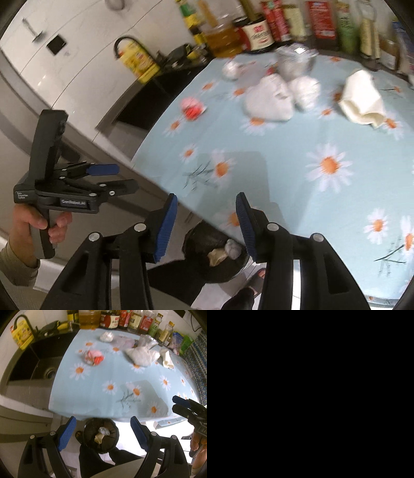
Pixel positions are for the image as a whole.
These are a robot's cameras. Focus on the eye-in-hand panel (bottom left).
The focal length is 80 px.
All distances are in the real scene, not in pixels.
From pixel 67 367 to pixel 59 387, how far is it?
0.07 m

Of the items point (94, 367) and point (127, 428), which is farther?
point (127, 428)

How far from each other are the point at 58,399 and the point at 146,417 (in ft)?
0.80

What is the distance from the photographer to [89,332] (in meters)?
0.30

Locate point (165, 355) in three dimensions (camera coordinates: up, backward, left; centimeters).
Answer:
(17.1, -22.7, -25.6)

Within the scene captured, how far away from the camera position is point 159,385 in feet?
0.75

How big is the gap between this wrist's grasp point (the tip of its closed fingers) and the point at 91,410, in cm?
6.5

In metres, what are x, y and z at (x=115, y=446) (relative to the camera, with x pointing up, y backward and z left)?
(-0.333, -0.453, -0.074)

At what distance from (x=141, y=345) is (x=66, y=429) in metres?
0.33

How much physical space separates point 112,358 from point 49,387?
22.1cm

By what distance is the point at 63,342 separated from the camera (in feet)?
1.15

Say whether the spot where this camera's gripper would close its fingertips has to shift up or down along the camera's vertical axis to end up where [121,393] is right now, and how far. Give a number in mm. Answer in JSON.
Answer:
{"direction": "up", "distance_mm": 42}

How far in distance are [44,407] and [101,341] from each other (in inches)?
12.47

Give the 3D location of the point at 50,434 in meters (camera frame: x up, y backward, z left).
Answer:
(-0.041, -0.064, 0.057)

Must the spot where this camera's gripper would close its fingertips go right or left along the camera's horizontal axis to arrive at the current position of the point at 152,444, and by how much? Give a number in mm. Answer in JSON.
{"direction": "right", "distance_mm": 46}

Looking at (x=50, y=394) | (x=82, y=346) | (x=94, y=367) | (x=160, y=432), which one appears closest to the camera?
(x=50, y=394)

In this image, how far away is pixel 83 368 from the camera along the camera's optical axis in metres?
0.22

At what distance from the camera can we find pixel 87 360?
0.705 feet

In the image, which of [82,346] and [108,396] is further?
[82,346]

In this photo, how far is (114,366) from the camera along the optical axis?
0.23 meters

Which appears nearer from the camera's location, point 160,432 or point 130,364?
point 130,364

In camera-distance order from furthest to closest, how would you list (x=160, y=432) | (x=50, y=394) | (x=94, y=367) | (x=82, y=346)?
1. (x=160, y=432)
2. (x=82, y=346)
3. (x=94, y=367)
4. (x=50, y=394)

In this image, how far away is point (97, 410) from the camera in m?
0.19

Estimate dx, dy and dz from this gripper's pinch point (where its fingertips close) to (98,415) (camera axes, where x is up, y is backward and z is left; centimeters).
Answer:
(-1.1, -5.6, 1.2)

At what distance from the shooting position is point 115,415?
7.45 inches

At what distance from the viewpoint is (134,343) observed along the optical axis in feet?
0.77

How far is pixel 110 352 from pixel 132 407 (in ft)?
0.66
